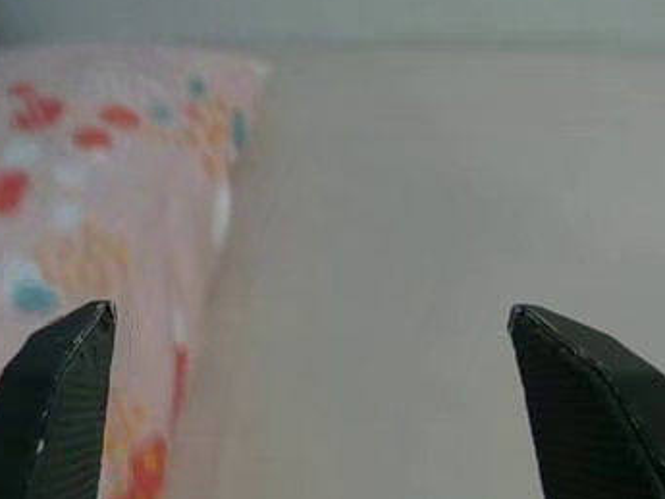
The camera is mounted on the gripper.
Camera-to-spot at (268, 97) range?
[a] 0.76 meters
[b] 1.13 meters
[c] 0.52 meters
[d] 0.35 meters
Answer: a
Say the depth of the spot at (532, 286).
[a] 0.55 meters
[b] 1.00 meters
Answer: a
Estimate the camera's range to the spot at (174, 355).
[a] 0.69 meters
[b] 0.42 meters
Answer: b
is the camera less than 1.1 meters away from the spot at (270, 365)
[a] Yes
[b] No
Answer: a
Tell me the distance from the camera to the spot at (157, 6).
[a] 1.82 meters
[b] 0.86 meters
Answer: b
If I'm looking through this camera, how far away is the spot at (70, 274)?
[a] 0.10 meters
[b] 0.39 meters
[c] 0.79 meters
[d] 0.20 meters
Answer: b
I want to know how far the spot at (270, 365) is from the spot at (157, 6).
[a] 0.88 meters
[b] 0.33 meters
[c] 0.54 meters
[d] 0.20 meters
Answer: c
